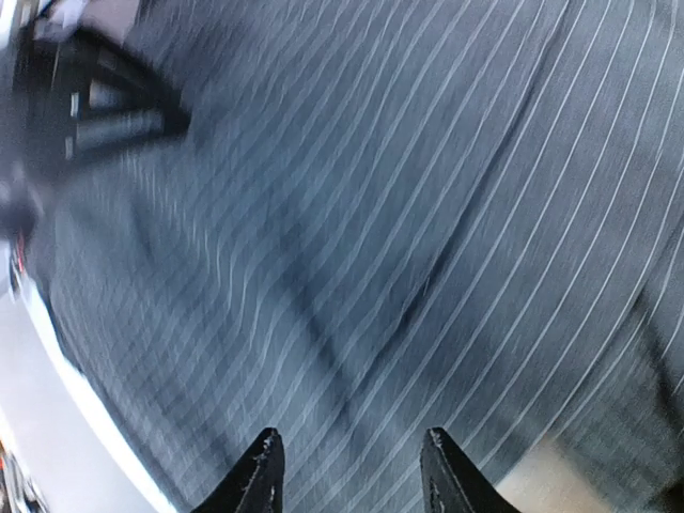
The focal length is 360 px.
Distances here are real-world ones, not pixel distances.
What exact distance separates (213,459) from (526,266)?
20.4 cm

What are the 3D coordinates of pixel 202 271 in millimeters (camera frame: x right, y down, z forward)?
(-81, 10, 193)

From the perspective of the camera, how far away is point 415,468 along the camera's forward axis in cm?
14.5

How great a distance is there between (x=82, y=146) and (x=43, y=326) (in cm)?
30.1

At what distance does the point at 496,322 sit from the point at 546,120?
0.088m

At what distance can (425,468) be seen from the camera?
0.089m

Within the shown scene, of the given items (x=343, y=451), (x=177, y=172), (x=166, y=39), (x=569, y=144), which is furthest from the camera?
(x=166, y=39)

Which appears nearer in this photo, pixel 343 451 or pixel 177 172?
pixel 343 451

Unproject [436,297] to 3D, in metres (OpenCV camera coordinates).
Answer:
(0.037, 0.018, 0.147)

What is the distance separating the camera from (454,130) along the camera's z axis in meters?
0.147

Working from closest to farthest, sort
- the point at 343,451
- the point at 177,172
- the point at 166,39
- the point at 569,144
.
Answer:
the point at 569,144
the point at 343,451
the point at 177,172
the point at 166,39

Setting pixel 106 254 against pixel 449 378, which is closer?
pixel 449 378

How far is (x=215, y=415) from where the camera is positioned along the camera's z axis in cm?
18.7

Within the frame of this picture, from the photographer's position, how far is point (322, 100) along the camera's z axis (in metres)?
0.175

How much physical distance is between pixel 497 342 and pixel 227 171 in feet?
0.531

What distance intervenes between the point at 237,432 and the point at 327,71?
202mm

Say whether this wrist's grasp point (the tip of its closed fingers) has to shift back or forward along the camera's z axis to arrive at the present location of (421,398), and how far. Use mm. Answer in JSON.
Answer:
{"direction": "forward", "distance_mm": 53}

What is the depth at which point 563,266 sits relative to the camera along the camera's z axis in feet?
0.417

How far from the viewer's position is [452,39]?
14.8 cm

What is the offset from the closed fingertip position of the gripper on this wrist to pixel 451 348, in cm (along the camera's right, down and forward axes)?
(4.1, -1.5, 5.0)

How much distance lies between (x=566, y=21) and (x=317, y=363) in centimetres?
20.3

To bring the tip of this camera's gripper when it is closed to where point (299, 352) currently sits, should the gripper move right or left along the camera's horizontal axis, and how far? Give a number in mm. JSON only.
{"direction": "left", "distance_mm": 24}

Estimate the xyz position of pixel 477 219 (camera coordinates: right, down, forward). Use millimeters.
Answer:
(53, -14, 142)

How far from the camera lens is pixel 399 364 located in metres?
0.150

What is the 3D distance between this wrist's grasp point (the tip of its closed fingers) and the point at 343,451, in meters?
0.073

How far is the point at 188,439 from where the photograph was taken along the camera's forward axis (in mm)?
197

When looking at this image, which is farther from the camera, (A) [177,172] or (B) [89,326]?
(B) [89,326]
